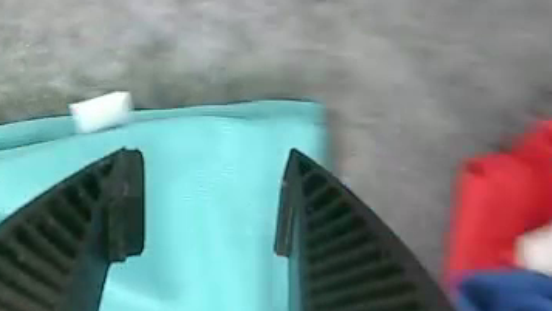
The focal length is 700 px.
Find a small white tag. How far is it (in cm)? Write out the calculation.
Position in the image: (99, 110)
Endpoints: (75, 120), (131, 104)
Apparent span = √((131 − 75)² + (120 − 104)²) = 58 px
True span ≈ 1.8 cm
Distance = focal length × true span ÷ apparent span = 700 × 1.8 ÷ 58 = 21.7 cm
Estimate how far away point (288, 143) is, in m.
0.213
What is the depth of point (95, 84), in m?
0.209
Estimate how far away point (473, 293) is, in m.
0.174
